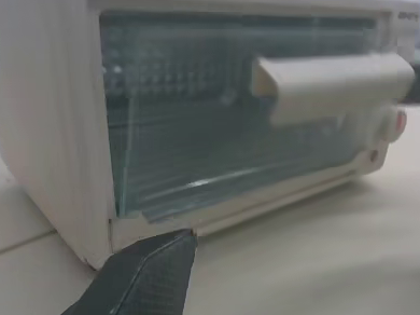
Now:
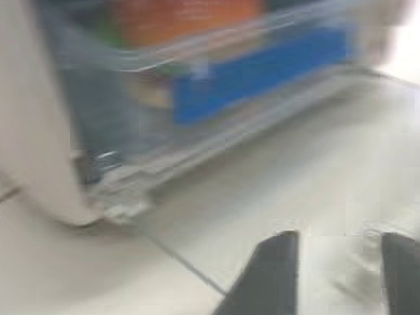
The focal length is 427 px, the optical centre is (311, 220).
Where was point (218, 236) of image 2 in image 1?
[220, 284]
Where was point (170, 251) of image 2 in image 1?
hidden
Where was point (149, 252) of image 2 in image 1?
hidden
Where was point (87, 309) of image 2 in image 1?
out of view
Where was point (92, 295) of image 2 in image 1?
out of view
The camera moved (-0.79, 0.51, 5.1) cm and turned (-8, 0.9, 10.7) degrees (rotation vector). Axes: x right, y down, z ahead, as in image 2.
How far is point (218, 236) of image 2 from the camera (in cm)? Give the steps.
Match in image 1: (220, 284)
Lens distortion: small
Without the rotation = (220, 284) rotated by (8, -0.9, -10.7) degrees = (222, 241)
Shift in y = 241 - 236 = 5 px, too small to triangulate
Depth by eye: about 23.9 cm
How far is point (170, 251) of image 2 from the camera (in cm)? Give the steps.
Match in image 1: hidden, so can't triangulate
Depth by eye: about 22.8 cm
